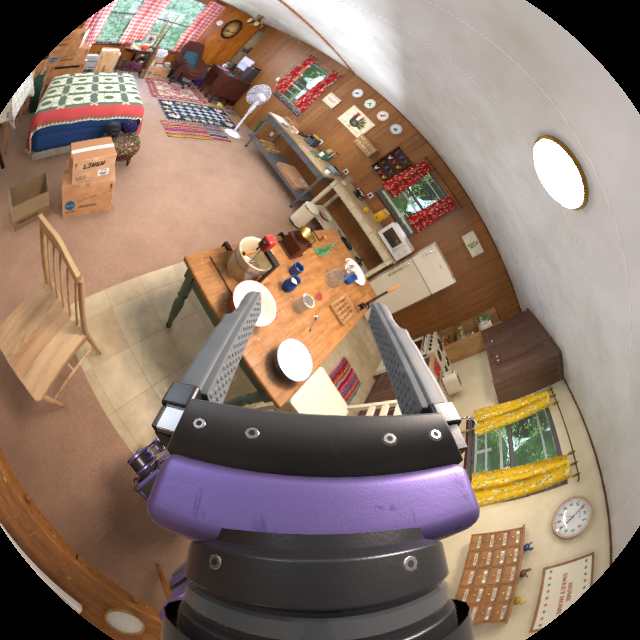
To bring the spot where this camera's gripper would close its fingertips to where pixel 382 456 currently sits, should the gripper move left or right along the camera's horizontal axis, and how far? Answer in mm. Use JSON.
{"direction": "right", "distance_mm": 19}

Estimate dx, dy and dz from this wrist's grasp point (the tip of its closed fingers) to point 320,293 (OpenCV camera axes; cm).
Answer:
(0.6, -16.2, 131.4)

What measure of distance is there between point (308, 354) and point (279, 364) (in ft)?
0.633

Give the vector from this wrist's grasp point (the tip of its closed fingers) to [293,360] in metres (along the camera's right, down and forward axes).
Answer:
(-0.125, 0.205, 0.920)

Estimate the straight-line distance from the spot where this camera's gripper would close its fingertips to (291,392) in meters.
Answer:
0.917

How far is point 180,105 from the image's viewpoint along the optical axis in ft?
7.321

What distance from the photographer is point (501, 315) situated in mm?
2857

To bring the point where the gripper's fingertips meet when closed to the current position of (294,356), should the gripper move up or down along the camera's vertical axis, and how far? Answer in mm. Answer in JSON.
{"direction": "down", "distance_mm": 185}

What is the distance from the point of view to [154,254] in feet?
4.799

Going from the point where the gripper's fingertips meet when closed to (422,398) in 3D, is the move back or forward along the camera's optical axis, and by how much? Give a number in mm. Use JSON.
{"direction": "back", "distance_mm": 84}

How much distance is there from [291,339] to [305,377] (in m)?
0.184

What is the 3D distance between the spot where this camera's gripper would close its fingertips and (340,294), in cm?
151.0

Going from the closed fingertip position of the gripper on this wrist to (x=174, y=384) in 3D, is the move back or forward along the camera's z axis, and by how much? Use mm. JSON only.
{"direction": "back", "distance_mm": 97}

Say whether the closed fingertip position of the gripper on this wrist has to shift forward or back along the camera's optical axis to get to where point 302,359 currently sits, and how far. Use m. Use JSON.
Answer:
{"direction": "forward", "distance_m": 0.923}

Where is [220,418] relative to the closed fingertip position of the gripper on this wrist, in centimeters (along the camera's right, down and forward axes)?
(-2.5, 3.7, -11.3)

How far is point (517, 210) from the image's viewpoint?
1.132 meters

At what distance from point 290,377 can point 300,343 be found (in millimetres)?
167

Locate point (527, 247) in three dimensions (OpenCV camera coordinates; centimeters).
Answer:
(176.6, -61.7, 131.5)

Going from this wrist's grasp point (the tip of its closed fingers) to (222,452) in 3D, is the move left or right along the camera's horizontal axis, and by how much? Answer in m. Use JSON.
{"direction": "left", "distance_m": 0.021}

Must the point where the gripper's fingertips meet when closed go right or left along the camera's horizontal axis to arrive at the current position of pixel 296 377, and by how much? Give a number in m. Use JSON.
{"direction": "left", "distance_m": 0.105}
